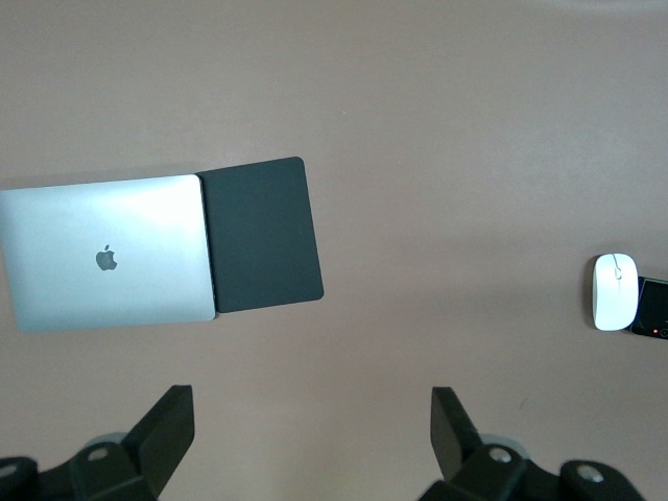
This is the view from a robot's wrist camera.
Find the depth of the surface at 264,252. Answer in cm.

Around 58.9 cm.

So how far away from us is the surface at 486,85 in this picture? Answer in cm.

Its depth is about 55.9 cm.

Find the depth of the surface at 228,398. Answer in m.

I'd say 0.618 m.

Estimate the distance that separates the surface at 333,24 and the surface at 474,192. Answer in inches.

Roughly 12.0 in.

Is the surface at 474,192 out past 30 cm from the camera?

Yes

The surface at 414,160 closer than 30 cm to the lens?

No

